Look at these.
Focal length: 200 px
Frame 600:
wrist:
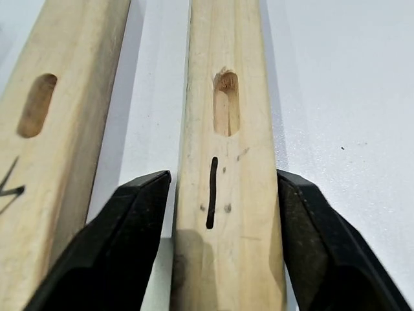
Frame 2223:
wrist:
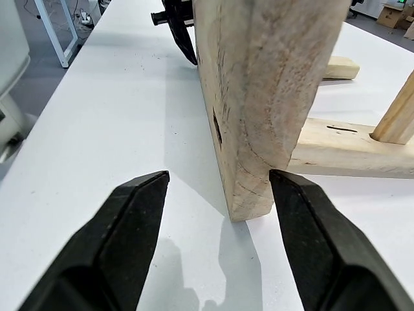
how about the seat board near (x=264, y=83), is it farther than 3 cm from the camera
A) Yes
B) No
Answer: A) Yes
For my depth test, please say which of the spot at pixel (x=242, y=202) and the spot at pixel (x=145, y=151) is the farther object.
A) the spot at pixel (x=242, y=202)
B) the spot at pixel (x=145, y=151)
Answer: B) the spot at pixel (x=145, y=151)
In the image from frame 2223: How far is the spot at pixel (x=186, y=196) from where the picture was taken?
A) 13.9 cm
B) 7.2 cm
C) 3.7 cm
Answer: A) 13.9 cm
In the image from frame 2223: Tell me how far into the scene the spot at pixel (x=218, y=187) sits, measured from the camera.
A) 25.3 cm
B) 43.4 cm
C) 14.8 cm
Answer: C) 14.8 cm
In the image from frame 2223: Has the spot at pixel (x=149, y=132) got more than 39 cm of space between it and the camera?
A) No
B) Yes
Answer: A) No
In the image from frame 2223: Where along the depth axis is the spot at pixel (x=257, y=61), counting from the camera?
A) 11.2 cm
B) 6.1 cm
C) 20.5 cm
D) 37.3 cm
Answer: B) 6.1 cm
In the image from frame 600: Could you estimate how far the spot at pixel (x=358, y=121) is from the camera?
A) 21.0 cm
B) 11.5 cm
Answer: B) 11.5 cm
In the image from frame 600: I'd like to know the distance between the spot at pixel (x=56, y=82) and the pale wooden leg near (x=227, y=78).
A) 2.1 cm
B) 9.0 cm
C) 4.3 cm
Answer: B) 9.0 cm
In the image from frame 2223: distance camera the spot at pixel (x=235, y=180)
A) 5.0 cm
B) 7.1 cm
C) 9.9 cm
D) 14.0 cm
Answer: C) 9.9 cm
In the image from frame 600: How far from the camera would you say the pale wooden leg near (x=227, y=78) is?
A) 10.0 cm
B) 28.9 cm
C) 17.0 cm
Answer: A) 10.0 cm
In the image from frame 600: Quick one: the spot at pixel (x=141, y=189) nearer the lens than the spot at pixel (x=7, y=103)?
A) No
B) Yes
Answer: B) Yes
